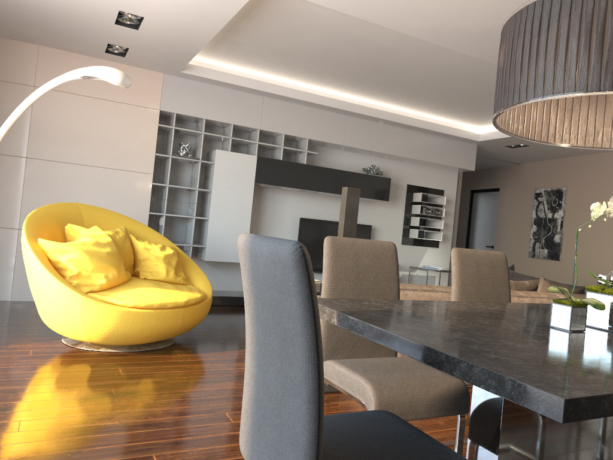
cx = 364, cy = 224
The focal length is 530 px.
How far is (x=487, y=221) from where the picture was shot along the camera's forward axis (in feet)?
33.8

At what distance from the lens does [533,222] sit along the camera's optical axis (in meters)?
8.90

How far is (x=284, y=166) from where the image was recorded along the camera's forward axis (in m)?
6.45

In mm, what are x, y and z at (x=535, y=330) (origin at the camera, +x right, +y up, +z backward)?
(492, -305, -1514)

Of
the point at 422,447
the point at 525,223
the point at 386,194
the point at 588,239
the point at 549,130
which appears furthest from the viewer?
the point at 525,223

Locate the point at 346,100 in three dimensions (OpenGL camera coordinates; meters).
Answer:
(-0.22, 1.59, -6.75)

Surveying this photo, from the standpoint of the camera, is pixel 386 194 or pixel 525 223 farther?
pixel 525 223

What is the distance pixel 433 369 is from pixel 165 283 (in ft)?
9.22

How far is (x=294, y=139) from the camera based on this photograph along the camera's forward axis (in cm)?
679

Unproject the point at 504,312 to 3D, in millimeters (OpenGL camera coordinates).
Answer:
(497, -311, -1872)

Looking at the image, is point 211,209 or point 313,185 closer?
point 211,209

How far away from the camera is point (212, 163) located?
19.8 feet

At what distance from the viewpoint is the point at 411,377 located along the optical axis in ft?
6.28

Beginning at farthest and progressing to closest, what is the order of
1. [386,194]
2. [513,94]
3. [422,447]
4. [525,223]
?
[525,223] > [386,194] > [513,94] > [422,447]

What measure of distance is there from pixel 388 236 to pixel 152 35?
426 centimetres

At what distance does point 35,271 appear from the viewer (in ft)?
10.9

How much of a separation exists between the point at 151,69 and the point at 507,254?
6.61 meters

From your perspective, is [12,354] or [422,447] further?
[12,354]

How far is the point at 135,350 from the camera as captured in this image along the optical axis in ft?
12.2

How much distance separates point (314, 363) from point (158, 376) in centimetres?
260

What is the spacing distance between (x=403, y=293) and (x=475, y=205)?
25.1 ft

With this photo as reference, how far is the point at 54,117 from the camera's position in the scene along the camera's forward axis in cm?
521

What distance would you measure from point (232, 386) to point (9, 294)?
10.8 ft
